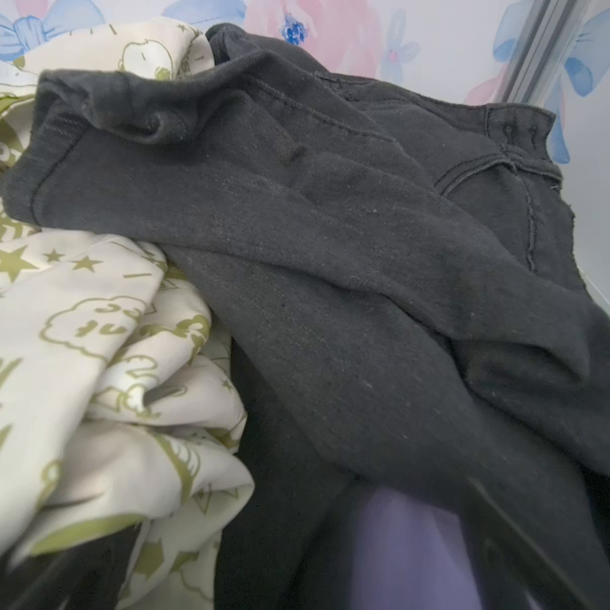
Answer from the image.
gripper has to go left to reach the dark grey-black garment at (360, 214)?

Nope

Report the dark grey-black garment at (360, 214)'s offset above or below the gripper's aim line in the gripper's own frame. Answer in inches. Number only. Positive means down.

-2.0

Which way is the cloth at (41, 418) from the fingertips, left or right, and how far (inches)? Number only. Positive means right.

-2.1

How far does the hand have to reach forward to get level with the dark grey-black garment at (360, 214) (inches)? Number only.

3.7

